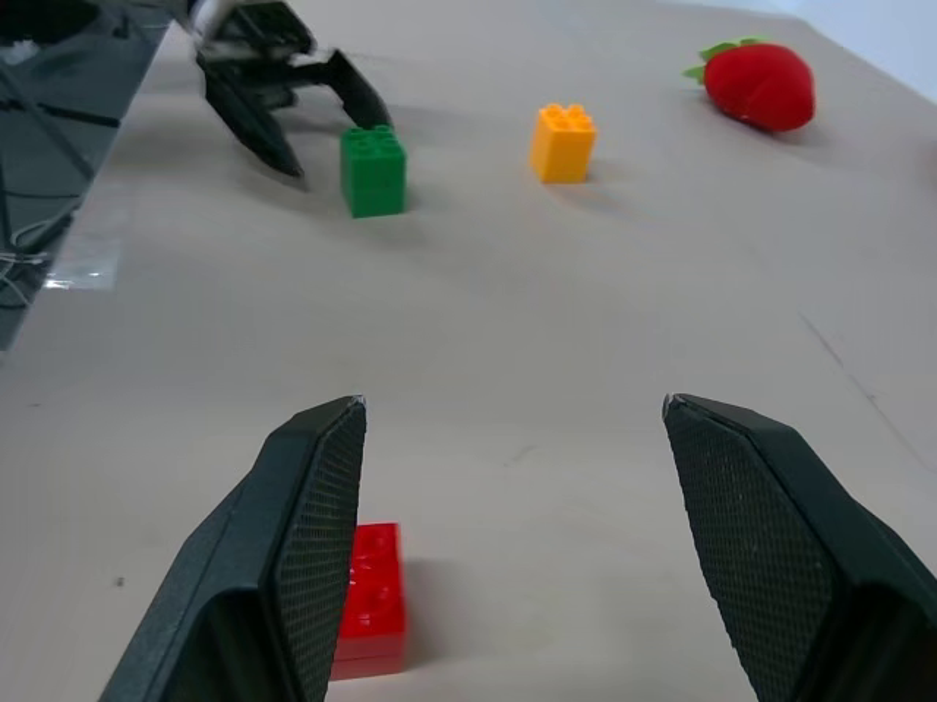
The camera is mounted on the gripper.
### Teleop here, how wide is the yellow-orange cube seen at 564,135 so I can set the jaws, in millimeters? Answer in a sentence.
Edge to edge, the yellow-orange cube seen at 564,135 spans 40 millimeters.

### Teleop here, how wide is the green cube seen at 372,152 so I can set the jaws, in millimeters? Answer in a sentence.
Edge to edge, the green cube seen at 372,152 spans 35 millimeters.

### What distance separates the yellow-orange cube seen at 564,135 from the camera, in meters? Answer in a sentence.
From the lens, the yellow-orange cube seen at 564,135 is about 0.369 meters away.

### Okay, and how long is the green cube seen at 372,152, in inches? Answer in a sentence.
The longest measurement of the green cube seen at 372,152 is around 2.0 inches.

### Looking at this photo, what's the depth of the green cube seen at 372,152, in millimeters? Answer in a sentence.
The camera sees the green cube seen at 372,152 at a depth of 315 millimeters.

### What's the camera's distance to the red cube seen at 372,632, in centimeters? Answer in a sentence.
The red cube seen at 372,632 appears at a camera distance of 15.2 centimeters.

